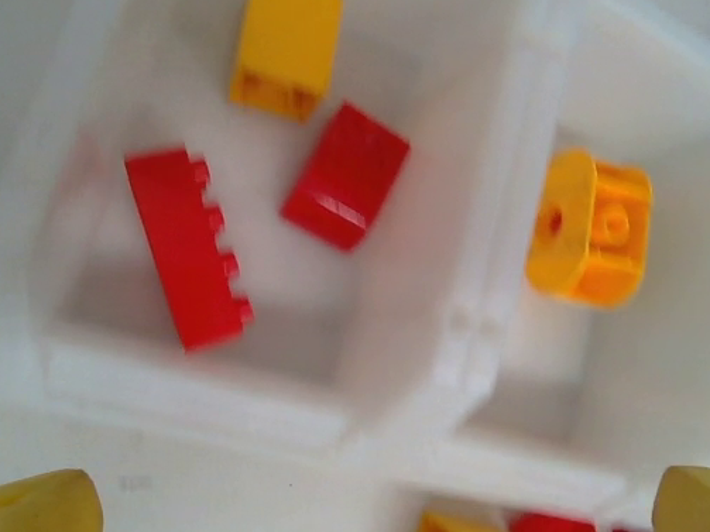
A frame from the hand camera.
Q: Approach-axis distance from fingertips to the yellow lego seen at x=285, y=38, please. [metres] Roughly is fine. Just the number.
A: 0.14
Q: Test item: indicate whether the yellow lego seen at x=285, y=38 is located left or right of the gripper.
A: left
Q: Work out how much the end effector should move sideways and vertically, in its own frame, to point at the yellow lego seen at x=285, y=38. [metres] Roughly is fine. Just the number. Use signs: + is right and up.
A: -0.03, 0.07
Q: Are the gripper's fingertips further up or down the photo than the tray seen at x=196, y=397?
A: Down
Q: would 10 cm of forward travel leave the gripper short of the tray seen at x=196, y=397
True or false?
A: False
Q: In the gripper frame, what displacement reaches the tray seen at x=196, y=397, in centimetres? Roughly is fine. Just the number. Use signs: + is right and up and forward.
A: -5, -3, 7
